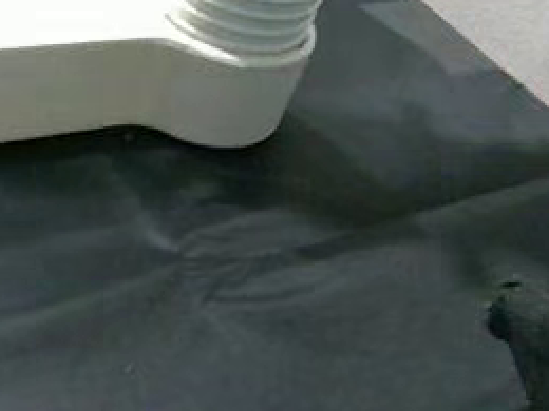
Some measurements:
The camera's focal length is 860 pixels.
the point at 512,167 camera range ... 37 cm
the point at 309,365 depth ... 25 cm
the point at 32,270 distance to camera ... 24 cm
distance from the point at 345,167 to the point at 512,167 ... 9 cm
